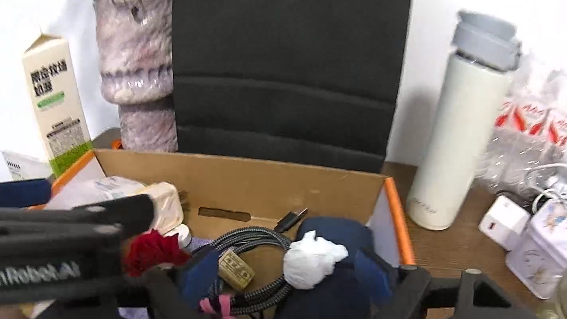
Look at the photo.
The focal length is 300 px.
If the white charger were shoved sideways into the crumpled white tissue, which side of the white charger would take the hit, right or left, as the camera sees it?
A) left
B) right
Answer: A
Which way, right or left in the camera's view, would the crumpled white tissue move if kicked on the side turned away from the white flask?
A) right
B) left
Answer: A
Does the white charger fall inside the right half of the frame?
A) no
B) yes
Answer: B
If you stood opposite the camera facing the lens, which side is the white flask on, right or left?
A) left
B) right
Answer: A
